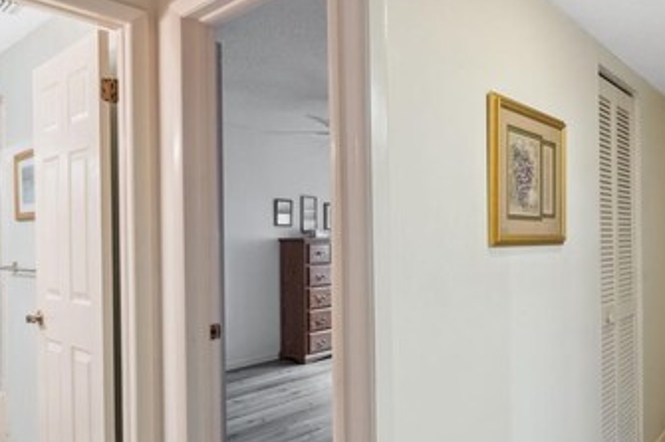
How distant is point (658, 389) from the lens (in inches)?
112

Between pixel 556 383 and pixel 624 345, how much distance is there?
89 centimetres

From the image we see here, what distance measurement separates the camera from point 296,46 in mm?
3462

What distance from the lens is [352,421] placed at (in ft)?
4.26

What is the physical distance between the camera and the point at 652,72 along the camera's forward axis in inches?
103

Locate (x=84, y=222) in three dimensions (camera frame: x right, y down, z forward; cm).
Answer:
(-90, 1, 233)

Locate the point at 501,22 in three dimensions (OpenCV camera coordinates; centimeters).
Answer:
(55, -63, 168)

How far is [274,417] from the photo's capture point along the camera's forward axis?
3968 millimetres

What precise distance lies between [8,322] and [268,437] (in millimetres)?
1637

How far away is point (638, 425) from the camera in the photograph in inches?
103

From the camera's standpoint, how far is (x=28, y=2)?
6.60 ft

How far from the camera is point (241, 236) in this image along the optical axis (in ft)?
18.8

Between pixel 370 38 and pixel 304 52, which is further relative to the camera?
pixel 304 52

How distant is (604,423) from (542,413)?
28.0 inches

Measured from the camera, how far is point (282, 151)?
6037 mm

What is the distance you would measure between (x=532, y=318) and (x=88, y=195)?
171cm

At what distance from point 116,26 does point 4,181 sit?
1.98 meters

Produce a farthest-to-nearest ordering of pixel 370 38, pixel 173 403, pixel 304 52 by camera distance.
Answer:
1. pixel 304 52
2. pixel 173 403
3. pixel 370 38

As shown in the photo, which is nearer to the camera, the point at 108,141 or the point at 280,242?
the point at 108,141

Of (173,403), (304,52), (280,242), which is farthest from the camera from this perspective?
(280,242)

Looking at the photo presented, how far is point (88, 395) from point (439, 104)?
5.72 feet

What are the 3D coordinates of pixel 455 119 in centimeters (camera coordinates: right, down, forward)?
(36, -29, 150)

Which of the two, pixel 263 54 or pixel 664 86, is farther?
pixel 263 54
